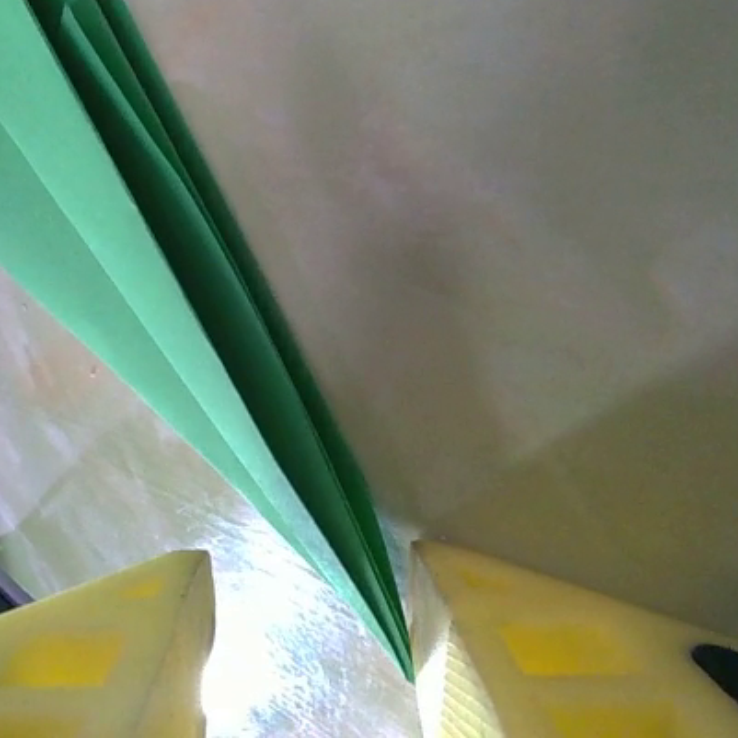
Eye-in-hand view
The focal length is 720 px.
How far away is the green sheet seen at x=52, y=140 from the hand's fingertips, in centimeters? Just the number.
7.4

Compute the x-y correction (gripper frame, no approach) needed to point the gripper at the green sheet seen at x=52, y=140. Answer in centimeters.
3.9 left, 4.8 up

